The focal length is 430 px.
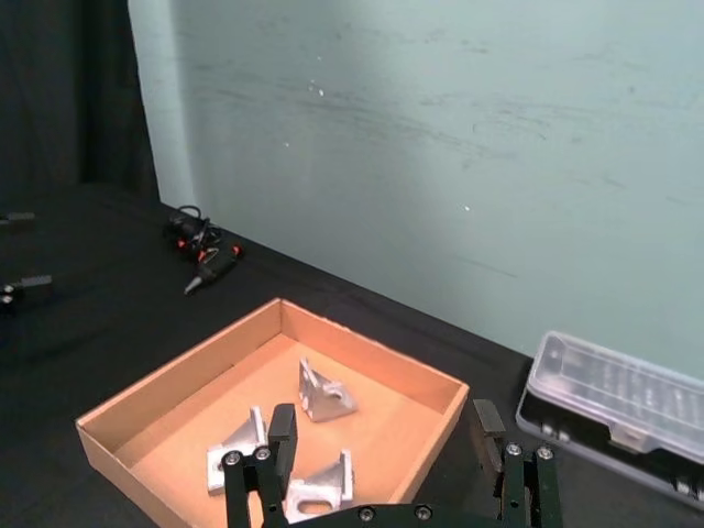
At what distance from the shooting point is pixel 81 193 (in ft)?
2.416

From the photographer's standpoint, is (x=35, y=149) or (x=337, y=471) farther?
(x=35, y=149)

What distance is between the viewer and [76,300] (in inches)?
18.33

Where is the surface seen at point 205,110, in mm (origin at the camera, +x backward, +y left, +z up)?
(-1015, 344, 364)

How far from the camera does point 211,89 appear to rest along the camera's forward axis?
0.975 m

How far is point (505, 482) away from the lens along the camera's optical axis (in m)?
0.125

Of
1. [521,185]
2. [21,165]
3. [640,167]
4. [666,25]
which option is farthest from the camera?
[21,165]

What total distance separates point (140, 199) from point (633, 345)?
0.817 m

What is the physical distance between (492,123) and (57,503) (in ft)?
2.157

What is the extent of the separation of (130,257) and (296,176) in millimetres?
434

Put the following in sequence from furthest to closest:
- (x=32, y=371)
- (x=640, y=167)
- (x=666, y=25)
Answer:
(x=640, y=167), (x=666, y=25), (x=32, y=371)

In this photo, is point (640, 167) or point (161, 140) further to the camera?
point (161, 140)

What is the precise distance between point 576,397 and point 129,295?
0.455 m

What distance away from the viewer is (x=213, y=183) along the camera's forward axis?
3.567 feet

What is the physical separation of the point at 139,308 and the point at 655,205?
2.122 ft

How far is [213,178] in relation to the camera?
1082 mm

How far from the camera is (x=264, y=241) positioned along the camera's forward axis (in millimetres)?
1052

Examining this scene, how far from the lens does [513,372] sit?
0.427 m

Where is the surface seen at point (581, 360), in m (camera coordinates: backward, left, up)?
(-0.371, -0.199, -0.082)

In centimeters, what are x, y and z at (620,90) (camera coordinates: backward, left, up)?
(-54.2, -34.1, 22.0)

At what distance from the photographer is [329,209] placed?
2.938 feet

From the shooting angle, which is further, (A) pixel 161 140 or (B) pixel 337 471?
(A) pixel 161 140

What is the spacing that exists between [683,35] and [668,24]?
2.1cm
